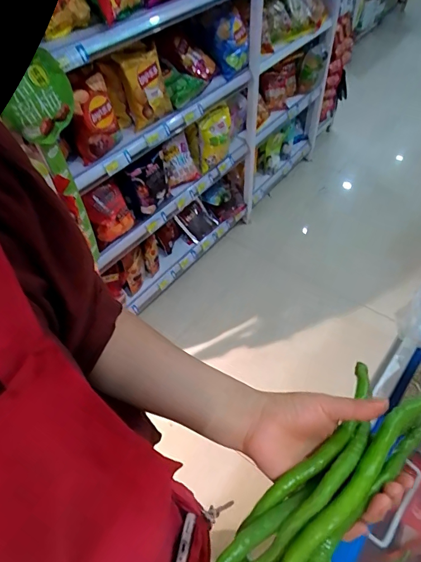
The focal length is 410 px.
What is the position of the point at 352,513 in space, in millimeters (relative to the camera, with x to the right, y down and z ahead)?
(105, 172, 305)

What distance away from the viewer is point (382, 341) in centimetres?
154.2

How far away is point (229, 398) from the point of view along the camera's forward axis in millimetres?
370

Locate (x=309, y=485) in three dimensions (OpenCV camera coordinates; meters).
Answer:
(0.079, 0.163, 0.330)

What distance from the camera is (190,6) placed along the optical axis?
132.4cm

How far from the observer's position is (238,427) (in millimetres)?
358

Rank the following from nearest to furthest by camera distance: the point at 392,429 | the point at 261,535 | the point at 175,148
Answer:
the point at 261,535
the point at 392,429
the point at 175,148

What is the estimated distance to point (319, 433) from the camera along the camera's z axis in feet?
1.135

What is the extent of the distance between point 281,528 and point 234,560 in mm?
41

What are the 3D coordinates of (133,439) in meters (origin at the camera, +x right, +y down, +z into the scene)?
(-0.046, 0.096, 0.248)

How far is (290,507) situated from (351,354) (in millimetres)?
1350

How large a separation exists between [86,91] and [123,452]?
101.9 centimetres

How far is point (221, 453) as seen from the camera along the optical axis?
68.3 centimetres

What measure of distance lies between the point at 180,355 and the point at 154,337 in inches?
1.26

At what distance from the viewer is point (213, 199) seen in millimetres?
1915

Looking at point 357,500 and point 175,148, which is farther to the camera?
point 175,148

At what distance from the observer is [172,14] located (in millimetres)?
1341

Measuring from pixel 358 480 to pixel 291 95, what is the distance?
2.093m

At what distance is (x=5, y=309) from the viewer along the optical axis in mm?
190

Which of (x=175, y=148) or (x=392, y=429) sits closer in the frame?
(x=392, y=429)

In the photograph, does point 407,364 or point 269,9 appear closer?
point 407,364

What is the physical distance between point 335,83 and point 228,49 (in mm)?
1026

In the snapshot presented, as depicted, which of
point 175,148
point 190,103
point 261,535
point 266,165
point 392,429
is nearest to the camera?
point 261,535
